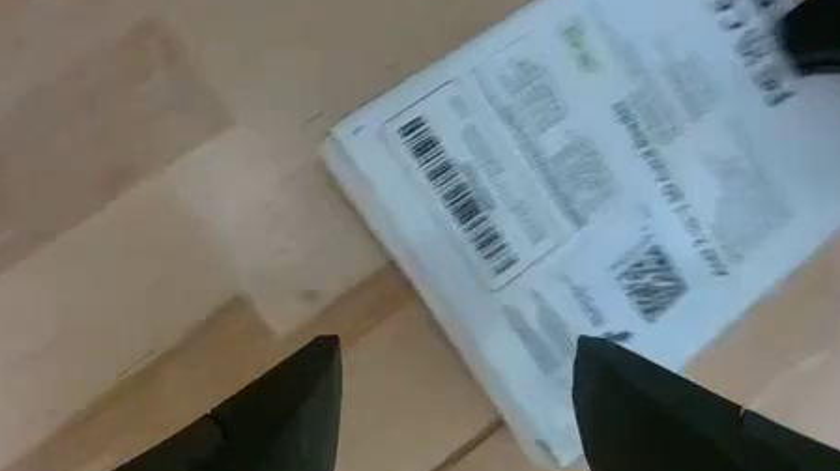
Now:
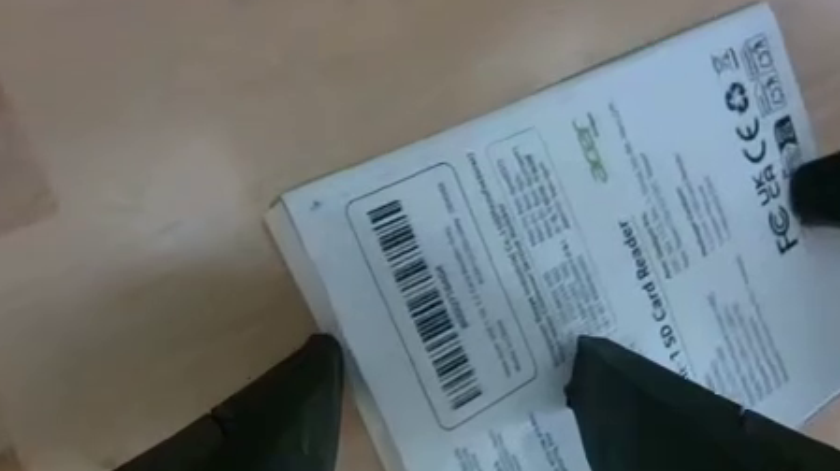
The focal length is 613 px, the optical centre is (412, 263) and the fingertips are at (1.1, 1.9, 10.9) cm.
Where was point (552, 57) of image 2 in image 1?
out of view
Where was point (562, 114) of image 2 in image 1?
[548, 21]
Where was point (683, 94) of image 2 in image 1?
out of view
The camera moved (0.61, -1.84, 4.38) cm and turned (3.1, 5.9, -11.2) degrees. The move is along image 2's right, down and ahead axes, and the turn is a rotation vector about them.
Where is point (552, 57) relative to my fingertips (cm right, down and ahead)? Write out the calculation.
In image 1: out of view, so can't triangulate
Depth by eye ≈ 11.7 cm
Right of the camera = (x − centre x) × depth / focal length = (552 − 412) × 11.7 / 613 = 2.7 cm
Down from the camera = (y − centre y) × depth / focal length = (57 − 263) × 11.7 / 613 = -3.9 cm
Offset = (right, down, depth) − fingertips = (2.7, -3.9, 11.7) − (1.1, 1.9, 10.9) = (1.6, -5.8, 0.8) cm
Is that point where the fingertips would close? no
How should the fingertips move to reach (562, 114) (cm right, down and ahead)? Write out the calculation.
In image 1: (548, 21)
Lens distortion: too large to triangulate
Depth by eye ≈ 11.6 cm
Right of the camera = (x − centre x) × depth / focal length = (562 − 412) × 11.6 / 613 = 2.8 cm
Down from the camera = (y − centre y) × depth / focal length = (114 − 263) × 11.6 / 613 = -2.8 cm
Offset = (right, down, depth) − fingertips = (2.8, -2.8, 11.6) − (1.1, 1.9, 10.9) = (1.7, -4.7, 0.7) cm
Is that point where the fingertips would close? no
